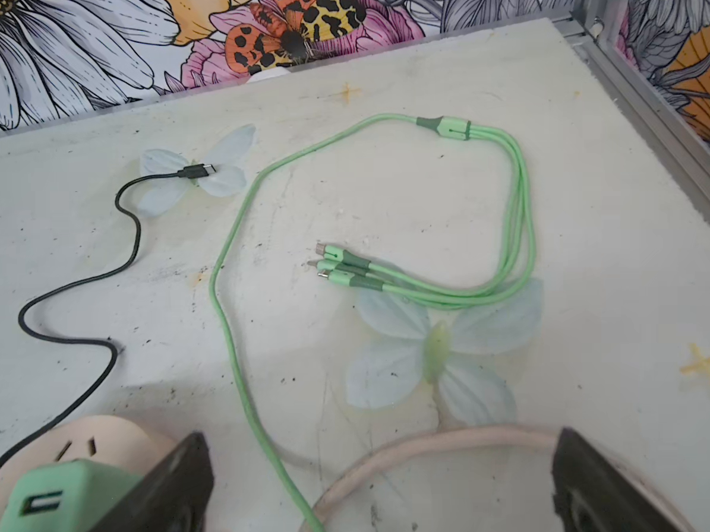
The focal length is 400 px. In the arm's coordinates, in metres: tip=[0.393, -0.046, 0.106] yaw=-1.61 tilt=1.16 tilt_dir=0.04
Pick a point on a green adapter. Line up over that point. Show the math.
Green adapter: at (57, 503)
Where the gripper would land: (415, 509)
Offset right in the image ≈ -0.105 m
Offset up in the image ≈ -0.004 m
Image right, in the arm's axes = (cos(yaw), sin(yaw)) = (cos(-1.61), sin(-1.61)) = (-0.039, -0.999)
Image up, in the arm's axes = (-sin(yaw), cos(yaw)) = (0.999, -0.039)
Move = offset right * image right + offset up * image up = -0.105 * (-0.039, -0.999) + (-0.004) * (0.999, -0.039) = (0.000, 0.105) m
Goal = tip + move = (0.393, -0.046) + (0.000, 0.105) = (0.393, 0.059) m
Distance to move = sqrt(0.000^2 + 0.105^2) = 0.105 m
Lined up before moving (within 0.02 m)? 0.105 >= 0.02, so no
